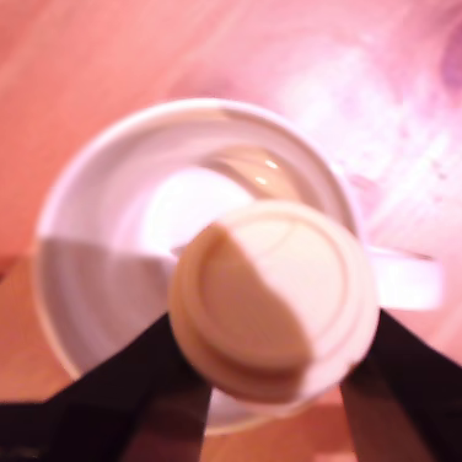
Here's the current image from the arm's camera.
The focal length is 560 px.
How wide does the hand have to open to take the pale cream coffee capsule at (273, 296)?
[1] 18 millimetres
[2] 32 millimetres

[2] 32 millimetres

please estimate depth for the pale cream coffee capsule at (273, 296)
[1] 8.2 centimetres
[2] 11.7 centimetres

[1] 8.2 centimetres

